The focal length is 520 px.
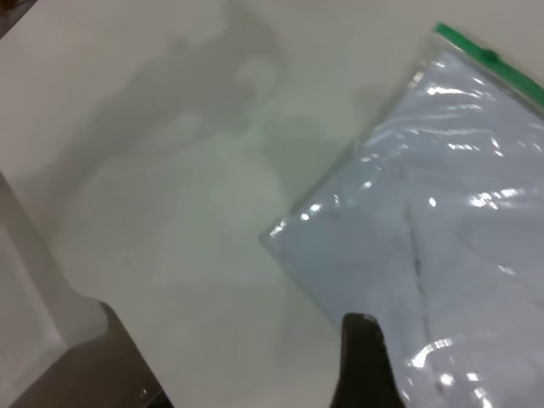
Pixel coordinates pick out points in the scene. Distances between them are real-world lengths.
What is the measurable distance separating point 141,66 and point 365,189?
0.267 meters

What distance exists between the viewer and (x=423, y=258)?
350 millimetres

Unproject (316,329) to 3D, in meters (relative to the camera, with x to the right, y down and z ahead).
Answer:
(0.034, 0.085, 0.362)

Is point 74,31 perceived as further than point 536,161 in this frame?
Yes

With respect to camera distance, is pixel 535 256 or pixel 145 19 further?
pixel 145 19

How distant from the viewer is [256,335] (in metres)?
0.378

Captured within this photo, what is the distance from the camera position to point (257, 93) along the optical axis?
1.480 ft

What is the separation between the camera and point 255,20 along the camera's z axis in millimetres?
477

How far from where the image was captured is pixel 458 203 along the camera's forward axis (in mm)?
354

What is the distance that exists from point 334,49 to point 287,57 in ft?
0.137

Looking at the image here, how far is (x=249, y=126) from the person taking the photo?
1.454 ft

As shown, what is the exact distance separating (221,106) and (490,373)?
298 mm

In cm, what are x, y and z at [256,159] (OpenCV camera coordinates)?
(-0.9, -4.1, 43.0)

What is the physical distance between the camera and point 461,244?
1.131ft

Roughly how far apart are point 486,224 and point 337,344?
0.418 feet

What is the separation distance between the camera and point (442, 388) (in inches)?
12.67

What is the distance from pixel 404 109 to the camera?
0.391 metres

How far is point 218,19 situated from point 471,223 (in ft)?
0.986

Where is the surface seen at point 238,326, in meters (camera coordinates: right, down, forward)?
(-0.021, 0.088, 0.385)

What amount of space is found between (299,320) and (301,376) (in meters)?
0.038
